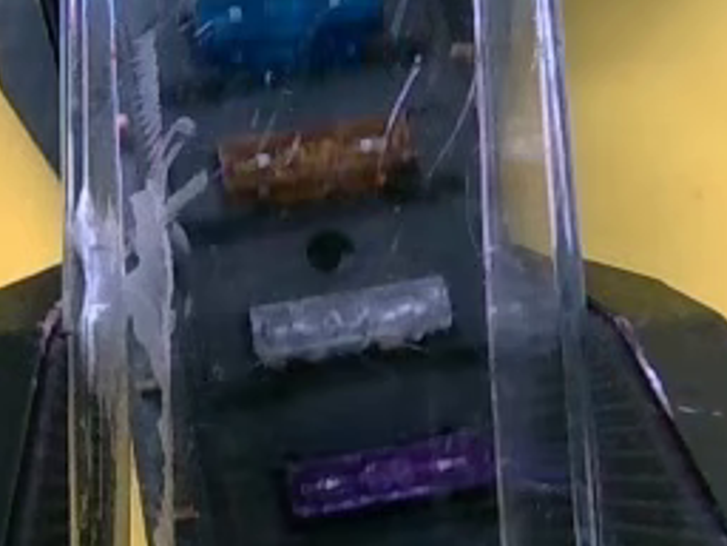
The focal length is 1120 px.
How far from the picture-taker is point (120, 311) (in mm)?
90

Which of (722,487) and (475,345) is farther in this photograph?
(475,345)

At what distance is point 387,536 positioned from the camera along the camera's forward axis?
9.6cm

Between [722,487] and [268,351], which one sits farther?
[268,351]

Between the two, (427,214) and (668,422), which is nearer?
(668,422)

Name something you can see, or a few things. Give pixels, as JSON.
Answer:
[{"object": "clear cover", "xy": [316, 86]}]

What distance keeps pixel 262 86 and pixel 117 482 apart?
0.118 ft

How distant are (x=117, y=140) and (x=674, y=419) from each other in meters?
0.049

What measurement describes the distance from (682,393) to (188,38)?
5.1 cm

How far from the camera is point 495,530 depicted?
3.72 inches

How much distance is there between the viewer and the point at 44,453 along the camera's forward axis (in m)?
0.069

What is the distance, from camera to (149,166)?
0.309 feet

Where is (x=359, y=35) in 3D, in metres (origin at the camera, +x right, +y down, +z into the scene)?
(-0.001, -0.021, 0.098)

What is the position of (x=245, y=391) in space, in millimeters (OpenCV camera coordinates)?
(-10, 10, 93)

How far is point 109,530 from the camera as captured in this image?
0.289ft

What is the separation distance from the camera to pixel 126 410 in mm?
91

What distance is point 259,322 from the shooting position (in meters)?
0.093

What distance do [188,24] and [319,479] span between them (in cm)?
4.1
